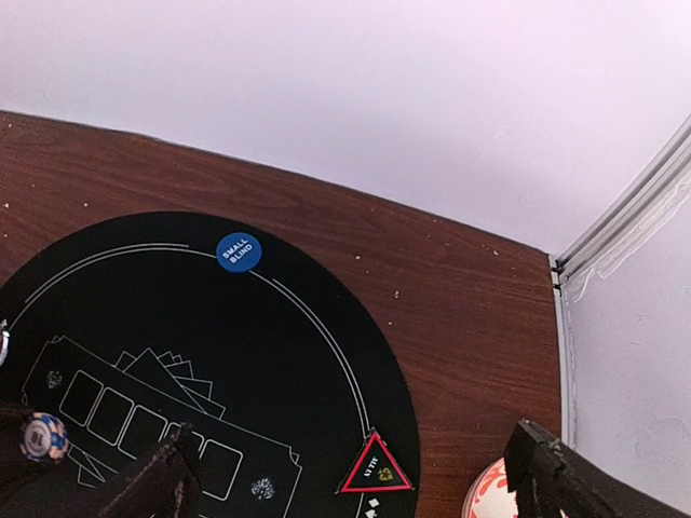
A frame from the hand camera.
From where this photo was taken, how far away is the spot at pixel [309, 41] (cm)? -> 32.7 centimetres.
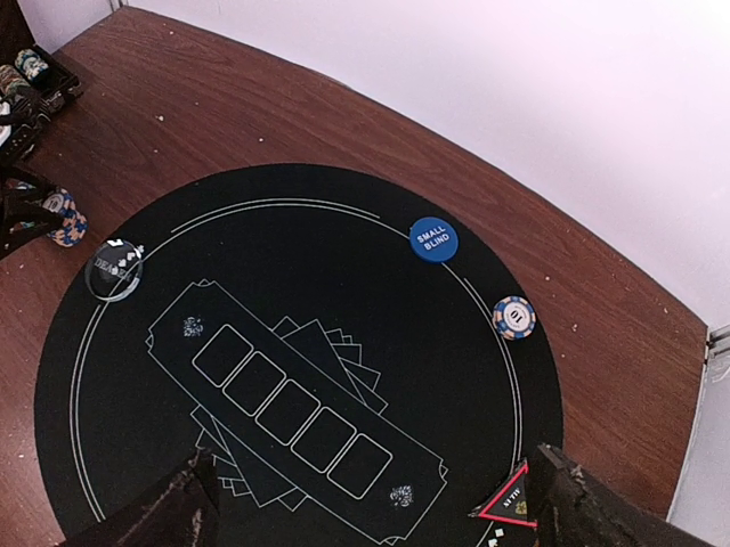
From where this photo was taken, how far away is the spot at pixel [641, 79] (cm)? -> 26.3 centimetres.
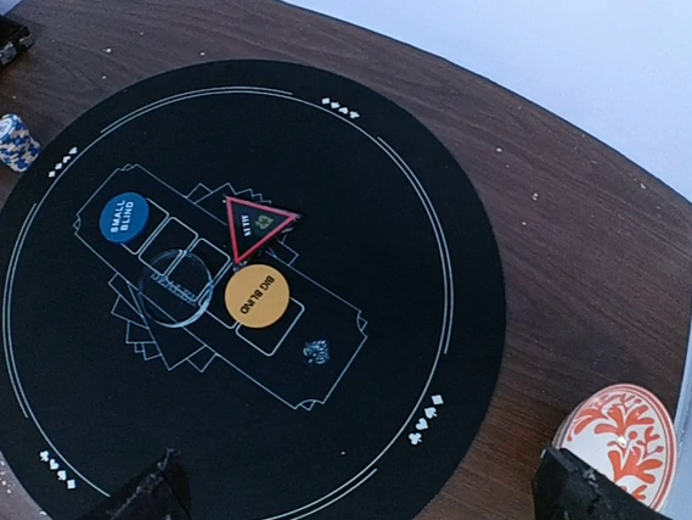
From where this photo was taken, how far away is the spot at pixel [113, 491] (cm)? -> 23.8 centimetres.
